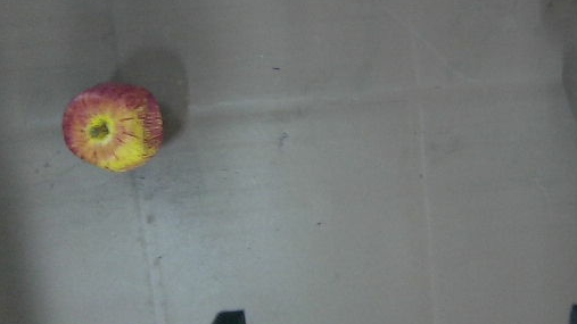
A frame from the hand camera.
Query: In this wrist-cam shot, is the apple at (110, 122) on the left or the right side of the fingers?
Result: left
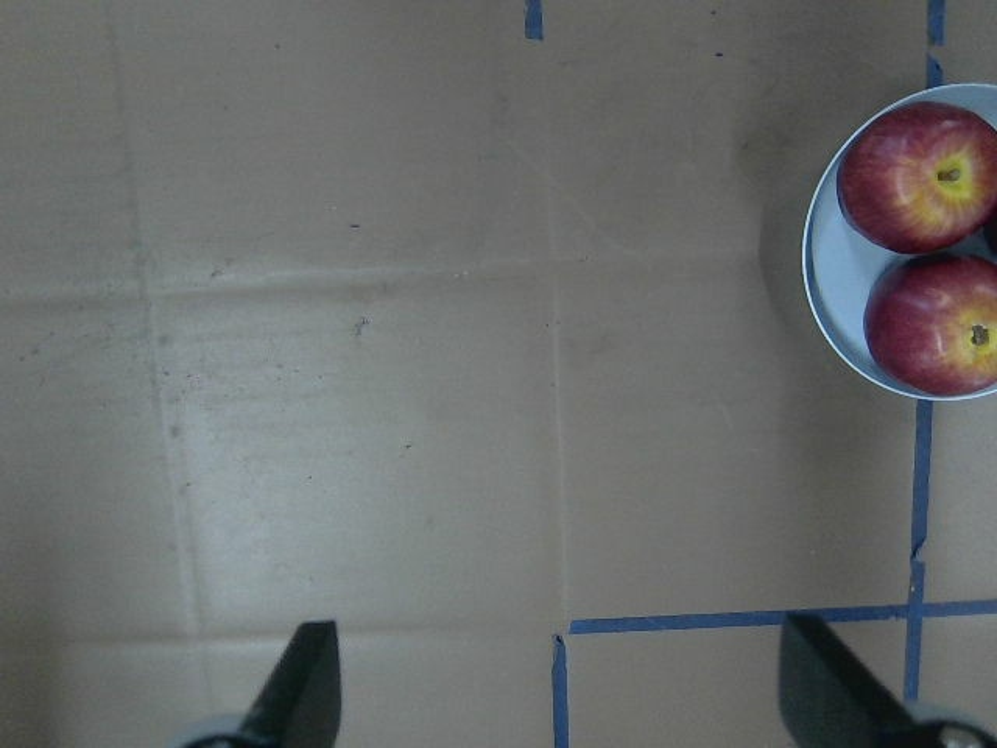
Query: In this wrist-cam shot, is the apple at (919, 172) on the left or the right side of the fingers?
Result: right
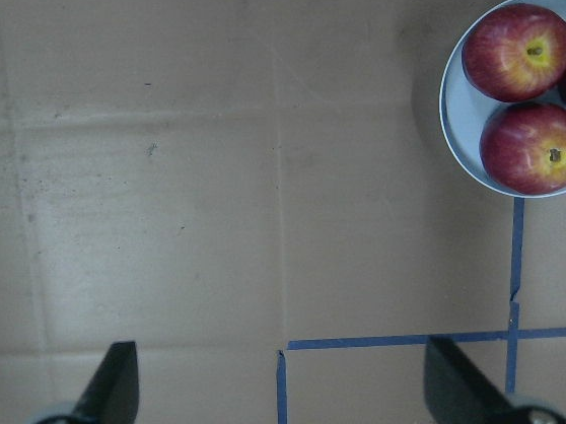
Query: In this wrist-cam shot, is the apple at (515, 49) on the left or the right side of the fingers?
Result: right
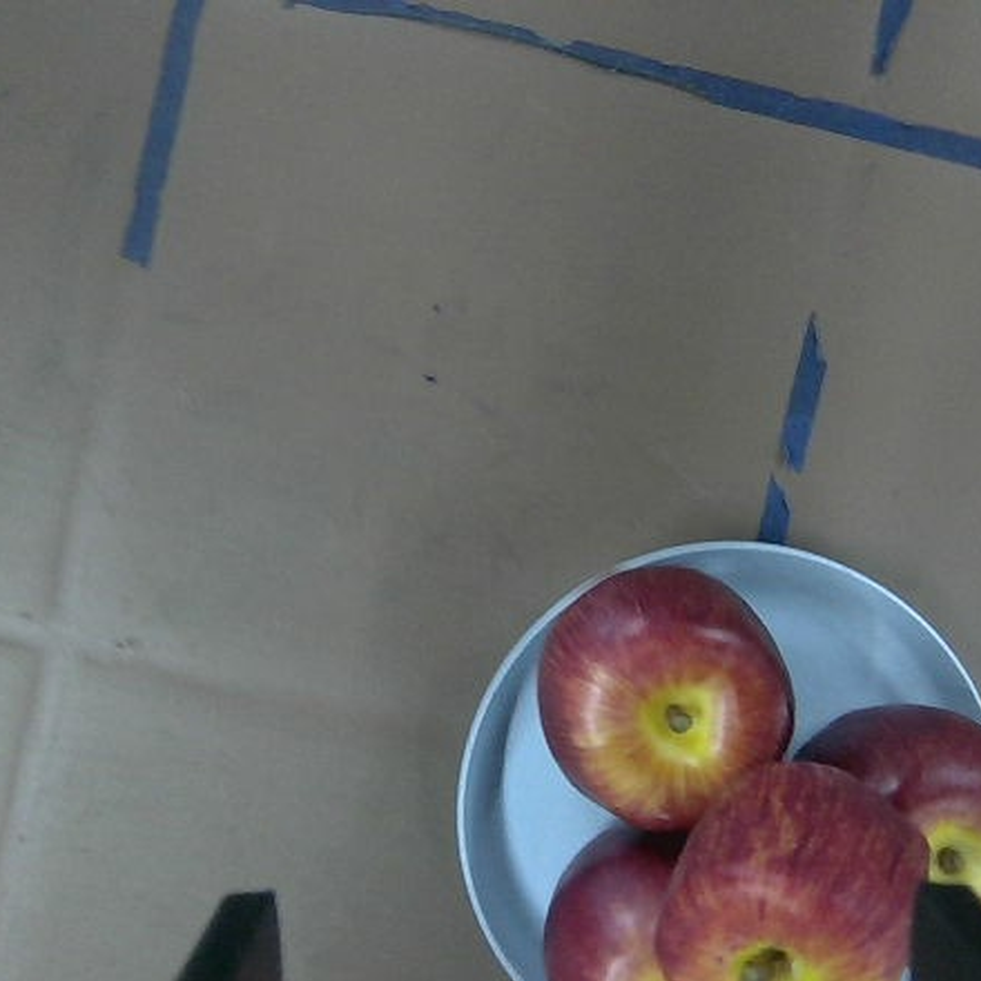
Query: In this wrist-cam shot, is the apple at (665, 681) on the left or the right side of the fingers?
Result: right
